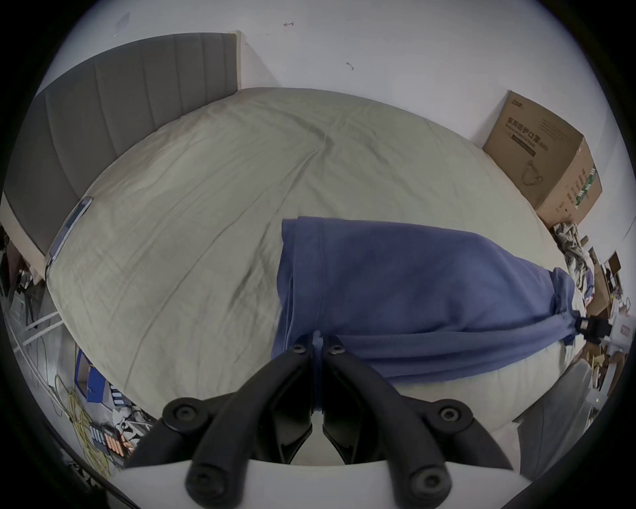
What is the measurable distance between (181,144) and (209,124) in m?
0.113

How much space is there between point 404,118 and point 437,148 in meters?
0.304

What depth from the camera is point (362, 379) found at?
63mm

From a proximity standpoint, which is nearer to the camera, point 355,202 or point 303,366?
point 303,366

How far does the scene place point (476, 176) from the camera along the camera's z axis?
0.369 meters

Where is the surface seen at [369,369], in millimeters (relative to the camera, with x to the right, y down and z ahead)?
(22, 50, 70)

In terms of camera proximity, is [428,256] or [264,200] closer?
[428,256]

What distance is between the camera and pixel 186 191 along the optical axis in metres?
0.195

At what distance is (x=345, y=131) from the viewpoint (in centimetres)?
34.6

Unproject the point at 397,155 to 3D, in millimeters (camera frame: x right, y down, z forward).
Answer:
(155, -195, 313)

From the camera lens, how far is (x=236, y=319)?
124 mm

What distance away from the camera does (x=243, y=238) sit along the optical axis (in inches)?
6.46

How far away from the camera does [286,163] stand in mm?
241

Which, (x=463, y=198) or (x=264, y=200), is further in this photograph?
(x=463, y=198)

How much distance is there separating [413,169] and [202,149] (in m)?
0.381

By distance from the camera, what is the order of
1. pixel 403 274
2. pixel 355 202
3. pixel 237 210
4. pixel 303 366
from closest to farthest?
pixel 303 366 → pixel 403 274 → pixel 237 210 → pixel 355 202

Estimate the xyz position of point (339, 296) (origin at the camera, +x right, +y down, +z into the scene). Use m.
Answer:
(0.014, 0.029, 0.129)

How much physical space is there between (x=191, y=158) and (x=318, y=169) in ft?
0.708

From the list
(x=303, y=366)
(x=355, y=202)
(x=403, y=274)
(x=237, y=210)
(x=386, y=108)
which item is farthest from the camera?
(x=386, y=108)

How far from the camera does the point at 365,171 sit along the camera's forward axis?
255mm

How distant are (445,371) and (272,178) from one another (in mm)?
274

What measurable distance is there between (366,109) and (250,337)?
2.464ft

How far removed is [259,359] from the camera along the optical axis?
0.111 metres
